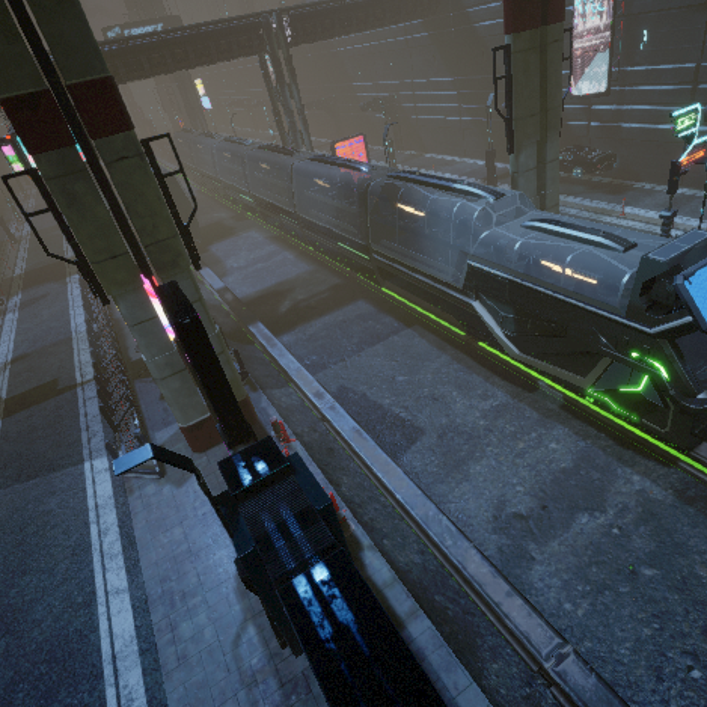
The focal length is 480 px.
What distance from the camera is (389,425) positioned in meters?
16.3

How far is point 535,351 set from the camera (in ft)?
47.3

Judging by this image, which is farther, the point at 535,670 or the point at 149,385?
the point at 149,385

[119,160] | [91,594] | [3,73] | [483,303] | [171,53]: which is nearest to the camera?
[3,73]

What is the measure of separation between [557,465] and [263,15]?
31.3 meters

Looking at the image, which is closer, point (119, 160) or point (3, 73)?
point (3, 73)

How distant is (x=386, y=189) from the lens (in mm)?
20737

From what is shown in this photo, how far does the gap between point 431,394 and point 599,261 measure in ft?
22.8

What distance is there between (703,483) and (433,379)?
879 centimetres

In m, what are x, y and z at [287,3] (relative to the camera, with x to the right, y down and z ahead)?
(-10.73, -57.96, 80.24)

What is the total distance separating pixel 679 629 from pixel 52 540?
15.6 metres

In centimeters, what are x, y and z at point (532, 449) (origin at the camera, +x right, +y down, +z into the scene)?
(538, 288, 1411)

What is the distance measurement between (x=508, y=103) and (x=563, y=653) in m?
16.0

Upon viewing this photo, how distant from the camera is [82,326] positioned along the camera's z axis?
26227 millimetres

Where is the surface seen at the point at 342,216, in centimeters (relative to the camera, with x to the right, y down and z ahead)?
(-51, -768, 2702)

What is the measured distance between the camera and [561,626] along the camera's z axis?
396 inches

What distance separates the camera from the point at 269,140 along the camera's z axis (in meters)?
67.9

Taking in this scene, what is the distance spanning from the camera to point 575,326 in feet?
40.9

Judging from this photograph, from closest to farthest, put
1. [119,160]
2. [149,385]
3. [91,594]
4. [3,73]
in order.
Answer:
1. [3,73]
2. [119,160]
3. [91,594]
4. [149,385]

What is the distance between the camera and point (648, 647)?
369 inches

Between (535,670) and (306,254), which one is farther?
(306,254)

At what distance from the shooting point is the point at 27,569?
1327 cm

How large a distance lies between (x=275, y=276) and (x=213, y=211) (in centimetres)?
1991
